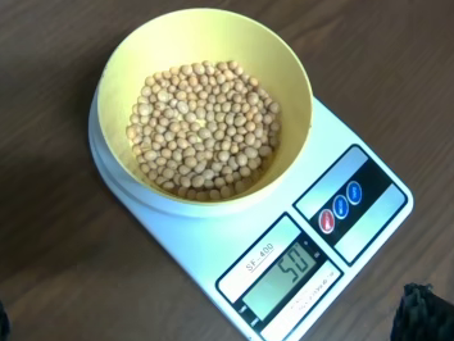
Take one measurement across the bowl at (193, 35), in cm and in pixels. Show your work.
Real size: about 12.2 cm
Opposite edges: (150, 188), (258, 23)
Apparent size = sqrt((258 - 150)^2 + (188 - 23)^2) = 197 px
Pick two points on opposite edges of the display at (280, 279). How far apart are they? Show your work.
Real size: about 5.2 cm
Opposite edges: (252, 309), (307, 252)
Apparent size = sqrt((307 - 252)^2 + (309 - 252)^2) = 79 px
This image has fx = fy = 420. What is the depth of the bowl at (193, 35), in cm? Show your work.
Distance from the camera = focal length * real size / apparent size = 420 * 12.2 / 197 = 26.0 cm
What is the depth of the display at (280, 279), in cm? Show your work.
Distance from the camera = focal length * real size / apparent size = 420 * 5.2 / 79 = 27.6 cm
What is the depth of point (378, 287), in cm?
28.7
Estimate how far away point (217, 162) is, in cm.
26.6
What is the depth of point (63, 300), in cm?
27.2
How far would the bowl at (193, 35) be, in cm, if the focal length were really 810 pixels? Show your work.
Distance from the camera = focal length * real size / apparent size = 810 * 12.2 / 197 = 50.2 cm
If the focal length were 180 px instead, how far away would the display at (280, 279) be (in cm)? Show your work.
Distance from the camera = focal length * real size / apparent size = 180 * 5.2 / 79 = 11.8 cm
